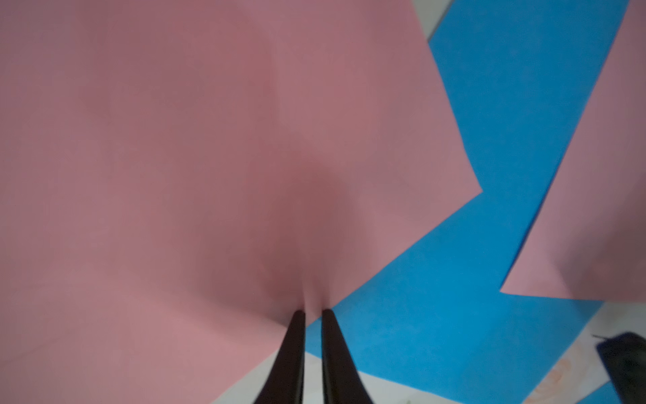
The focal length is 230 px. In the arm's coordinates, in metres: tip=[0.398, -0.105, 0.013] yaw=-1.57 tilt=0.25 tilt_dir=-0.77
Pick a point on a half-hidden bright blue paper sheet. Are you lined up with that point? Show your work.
Half-hidden bright blue paper sheet: pixel (463, 341)
Where the gripper would land: (314, 311)
Error right in the picture ≈ 0.081 m
Error up in the picture ≈ -0.031 m
Picture right, in the arm's axes = (cos(yaw), sin(yaw)) = (cos(-1.57), sin(-1.57)) = (0.001, -1.000)
Picture up, in the arm's axes = (-sin(yaw), cos(yaw)) = (1.000, 0.001)
Move = error right × picture right + error up × picture up = 0.081 × (0.001, -1.000) + (-0.031) × (1.000, 0.001) = (-0.031, -0.081) m
New position = tip + move = (0.398, -0.105) + (-0.031, -0.081) = (0.367, -0.186) m
Distance to move = √((-0.031)² + (-0.081)²) = 0.087 m
Lined up (within 0.02 m)? 0.087 ≥ 0.02, so no
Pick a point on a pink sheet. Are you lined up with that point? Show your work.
Pink sheet: pixel (582, 258)
Where the gripper would land: (314, 311)
Error right in the picture ≈ 0.141 m
Error up in the picture ≈ 0.012 m
Picture right, in the arm's axes = (cos(yaw), sin(yaw)) = (cos(-1.57), sin(-1.57)) = (0.001, -1.000)
Picture up, in the arm's axes = (-sin(yaw), cos(yaw)) = (1.000, 0.001)
Move = error right × picture right + error up × picture up = 0.141 × (0.001, -1.000) + 0.012 × (1.000, 0.001) = (0.012, -0.141) m
New position = tip + move = (0.398, -0.105) + (0.012, -0.141) = (0.410, -0.246) m
Distance to move = √(0.012² + (-0.141)²) = 0.142 m
Lined up (within 0.02 m)? 0.142 ≥ 0.02, so no
